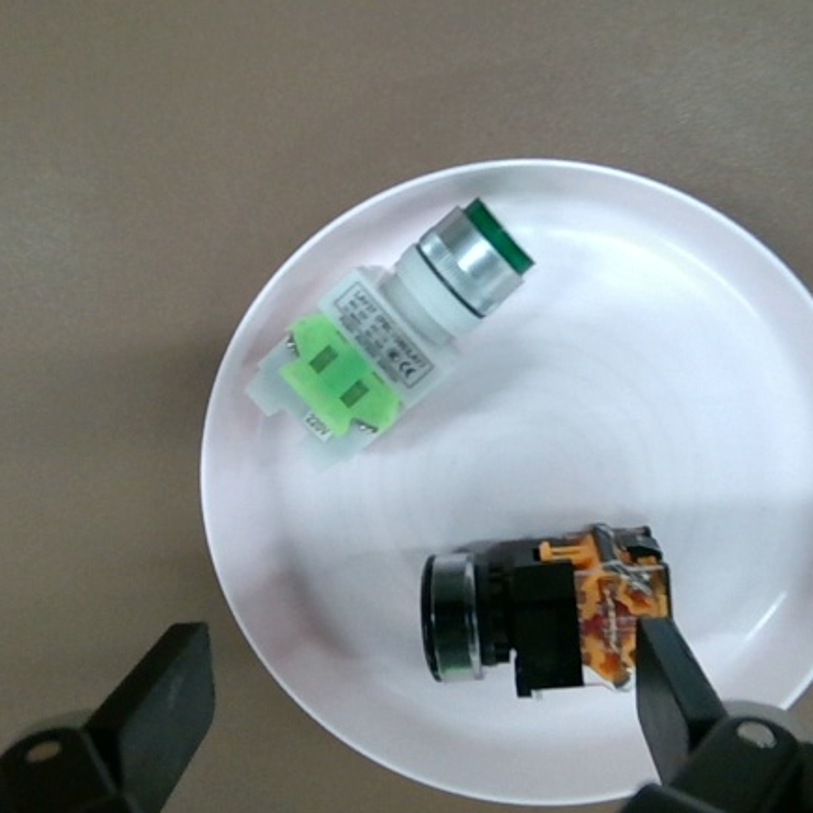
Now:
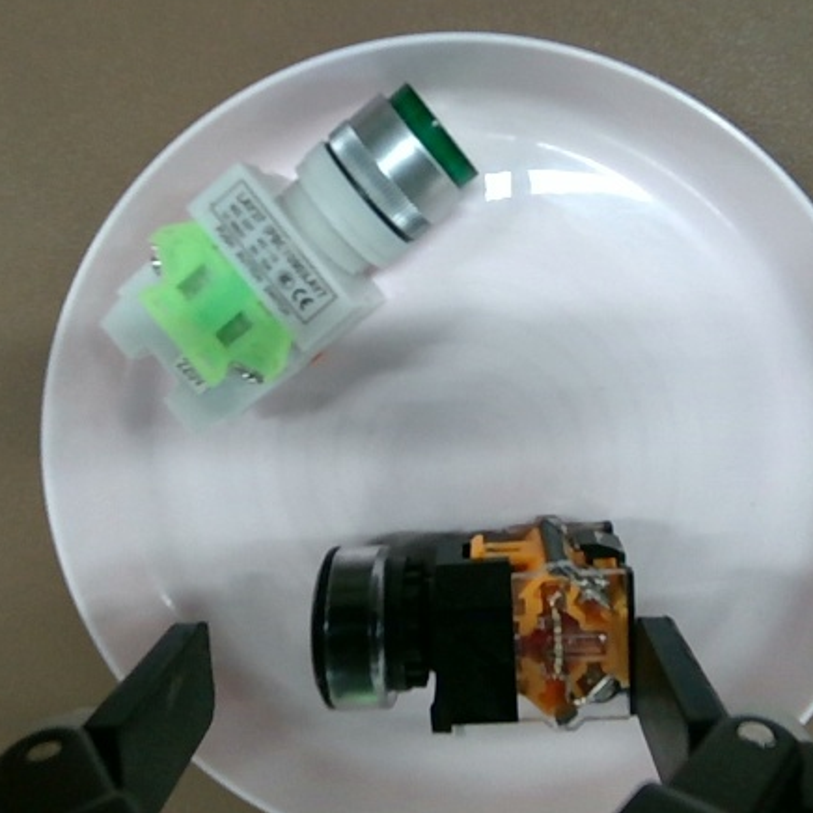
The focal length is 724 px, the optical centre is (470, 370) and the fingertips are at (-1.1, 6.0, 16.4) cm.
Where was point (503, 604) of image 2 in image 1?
[568, 596]
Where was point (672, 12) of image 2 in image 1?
[681, 122]
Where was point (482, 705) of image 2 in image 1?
[554, 675]
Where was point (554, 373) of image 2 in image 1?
[599, 410]
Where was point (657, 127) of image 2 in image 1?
[673, 220]
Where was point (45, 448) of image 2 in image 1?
[203, 483]
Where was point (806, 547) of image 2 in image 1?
[807, 536]
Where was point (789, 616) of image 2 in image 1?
[797, 590]
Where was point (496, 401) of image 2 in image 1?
[553, 433]
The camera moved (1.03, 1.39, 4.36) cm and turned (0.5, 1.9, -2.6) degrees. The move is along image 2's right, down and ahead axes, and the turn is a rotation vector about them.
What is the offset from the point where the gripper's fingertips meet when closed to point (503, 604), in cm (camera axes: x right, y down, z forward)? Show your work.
Match in image 1: (568, 596)
Lens distortion: small
Corrected for the turn = (568, 596) rotated by (-0.5, -1.9, 2.6) degrees = (533, 606)
Parallax in x = 533 - 503 = 30 px
Pixels from centre = 533 - 470 = 63 px
Depth = (focal length * move right - pixels from centre * move ahead) / parallax = (724 * 1.03 - 63 * 4.36) / 30 = (745.72 - 274.68) / 30 = 471.04 / 30 = 15.7 cm
Right of the camera = (x - centre x) * depth / focal length = (503 - 470) * 15.7 / 724 = 0.7 cm
Down from the camera = (y - centre y) * depth / focal length = (604 - 370) * 15.7 / 724 = 5.1 cm
Offset = (right, down, depth) - fingertips = (0.7, 5.1, 15.7) - (-1.1, 6.0, 16.4) = (1.8, -0.9, -0.7) cm
Would closing now pinch that exact spot? yes
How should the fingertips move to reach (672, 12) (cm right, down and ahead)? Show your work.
Match in image 1: (681, 122)
Lens distortion: small
Corrected for the turn = (681, 122) rotated by (-0.5, -1.9, 2.6) degrees = (665, 140)
Parallax in y = 140 - 12 = 128 px
Pixels from centre = 140 - 370 = -230 px
Depth = (focal length * move down - pixels from centre * move ahead) / parallax = (724 * 1.39 - (-230) * 4.36) / 128 = (1006.36 - (-1002.8)) / 128 = 2009.16 / 128 = 15.7 cm
Right of the camera = (x - centre x) * depth / focal length = (672 - 470) * 15.7 / 724 = 4.4 cm
Down from the camera = (y - centre y) * depth / focal length = (12 - 370) * 15.7 / 724 = -7.8 cm
Offset = (right, down, depth) - fingertips = (4.4, -7.8, 15.7) - (-1.1, 6.0, 16.4) = (5.5, -13.8, -0.7) cm
Would closing now pinch that exact spot? no
